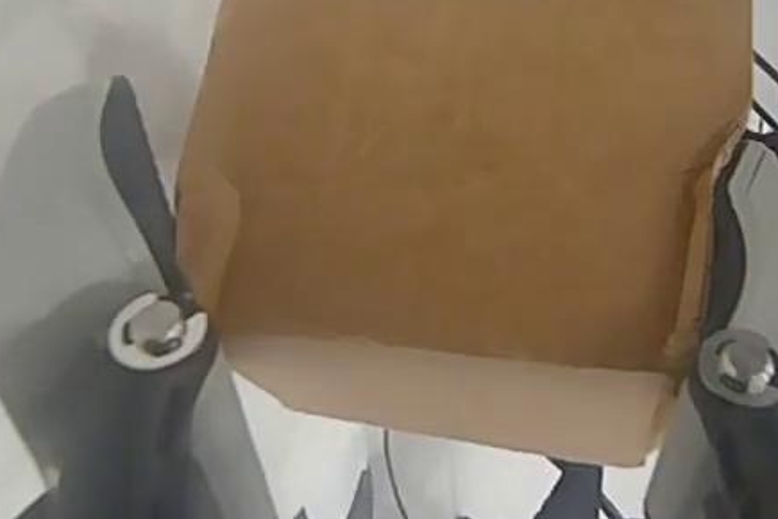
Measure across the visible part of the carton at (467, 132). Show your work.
True size ≈ 7.4 cm
Edges: (201, 85), (708, 175)
Apparent size = sqrt((708 - 201)^2 + (175 - 85)^2) = 515 px
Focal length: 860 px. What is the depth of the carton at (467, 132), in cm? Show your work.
Distance = focal length * true size / apparent size = 860 * 7.4 / 515 = 12.4 cm
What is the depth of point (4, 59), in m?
0.16
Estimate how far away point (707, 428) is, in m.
0.09
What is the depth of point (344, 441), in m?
0.31
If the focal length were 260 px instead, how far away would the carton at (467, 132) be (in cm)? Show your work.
Distance = focal length * true size / apparent size = 260 * 7.4 / 515 = 3.7 cm
